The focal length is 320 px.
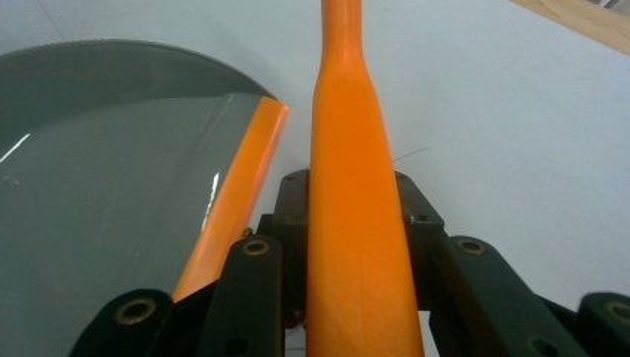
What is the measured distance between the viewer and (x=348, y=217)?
0.257 ft

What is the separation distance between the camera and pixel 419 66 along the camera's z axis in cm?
21.6

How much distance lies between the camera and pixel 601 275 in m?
0.14

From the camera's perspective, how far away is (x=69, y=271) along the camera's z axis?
5.53 inches

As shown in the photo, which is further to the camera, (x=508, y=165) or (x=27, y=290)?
(x=508, y=165)

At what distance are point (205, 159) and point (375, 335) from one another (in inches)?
5.44

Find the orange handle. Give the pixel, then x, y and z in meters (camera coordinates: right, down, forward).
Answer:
[355,207], at (0.010, 0.007, 0.080)

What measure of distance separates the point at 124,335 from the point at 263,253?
0.03 m

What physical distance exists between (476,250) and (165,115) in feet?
0.58

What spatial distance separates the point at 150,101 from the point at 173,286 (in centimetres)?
11.3

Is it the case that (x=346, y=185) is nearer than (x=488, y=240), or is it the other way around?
(x=346, y=185)

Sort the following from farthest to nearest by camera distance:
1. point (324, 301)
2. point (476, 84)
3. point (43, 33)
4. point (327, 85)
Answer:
point (43, 33) > point (476, 84) > point (327, 85) > point (324, 301)

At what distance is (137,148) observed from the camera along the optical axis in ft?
0.58

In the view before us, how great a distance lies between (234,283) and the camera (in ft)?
0.20

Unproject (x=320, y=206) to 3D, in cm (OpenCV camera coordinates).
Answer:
(0.1, 0.7, 8.2)

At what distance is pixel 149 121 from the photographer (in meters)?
0.19

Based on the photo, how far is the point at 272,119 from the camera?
18.3 cm

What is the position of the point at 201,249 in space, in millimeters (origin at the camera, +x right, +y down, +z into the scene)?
(-50, 31, 143)
